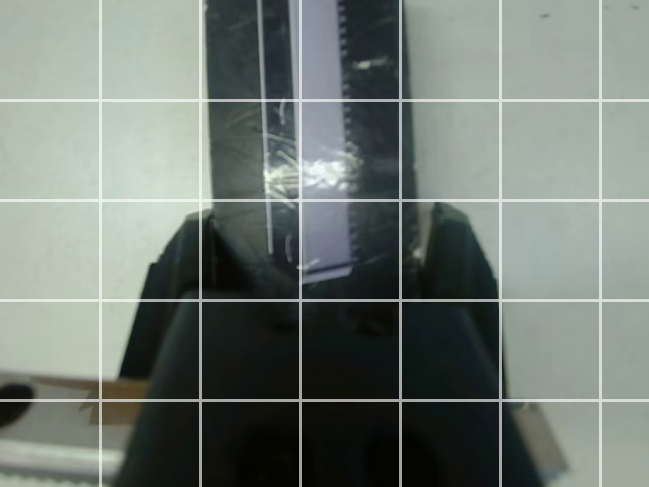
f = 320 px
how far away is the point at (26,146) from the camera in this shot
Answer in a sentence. Its depth is about 4.7 in.
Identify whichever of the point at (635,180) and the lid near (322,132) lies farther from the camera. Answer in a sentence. I think the point at (635,180).
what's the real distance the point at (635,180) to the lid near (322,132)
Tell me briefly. Around 5.0 in.
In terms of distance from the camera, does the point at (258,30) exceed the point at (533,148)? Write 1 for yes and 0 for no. 0
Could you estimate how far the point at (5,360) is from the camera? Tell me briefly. Roughly 4.5 in.
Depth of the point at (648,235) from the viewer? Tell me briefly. 5.0 in, roughly.
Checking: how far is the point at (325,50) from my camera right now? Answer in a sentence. I'd estimate 3.4 in.
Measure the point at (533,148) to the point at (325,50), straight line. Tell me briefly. ~3.6 in
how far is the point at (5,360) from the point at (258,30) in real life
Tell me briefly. Just about 5.9 in.
